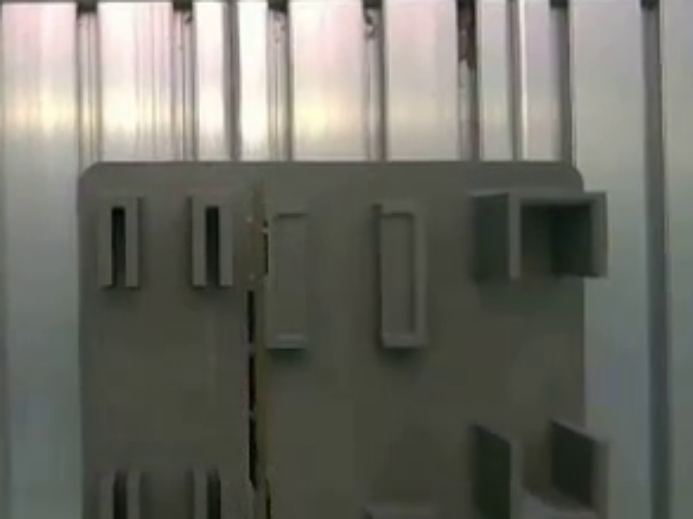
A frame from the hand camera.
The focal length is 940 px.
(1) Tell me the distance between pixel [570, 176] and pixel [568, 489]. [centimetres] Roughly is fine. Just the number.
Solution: 13
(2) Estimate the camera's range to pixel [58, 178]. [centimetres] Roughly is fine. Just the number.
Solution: 37
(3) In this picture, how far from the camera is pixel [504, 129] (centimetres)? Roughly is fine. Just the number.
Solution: 41
